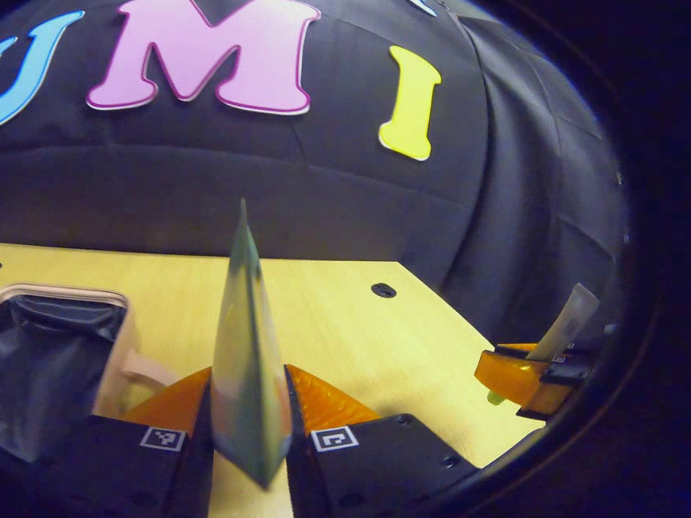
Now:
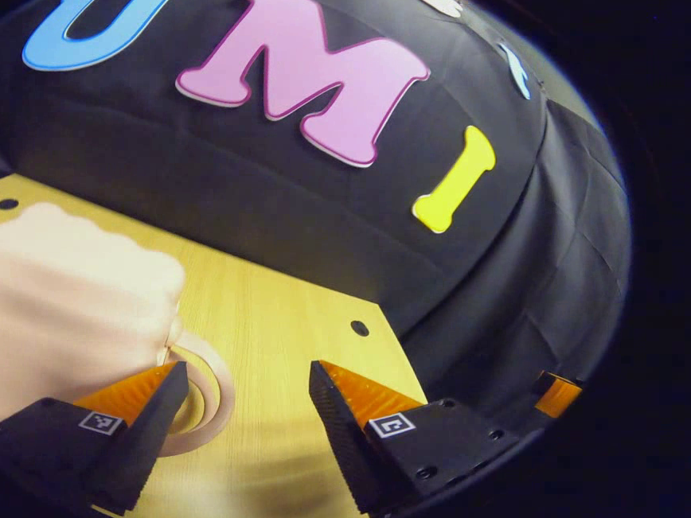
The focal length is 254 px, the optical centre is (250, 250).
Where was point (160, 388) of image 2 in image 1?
on the gripper
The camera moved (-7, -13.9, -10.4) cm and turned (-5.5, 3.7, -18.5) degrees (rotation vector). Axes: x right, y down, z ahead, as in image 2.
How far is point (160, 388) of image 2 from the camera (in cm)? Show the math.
In image 1: it moves with the camera, so can't triangulate
Estimated depth: about 9.5 cm
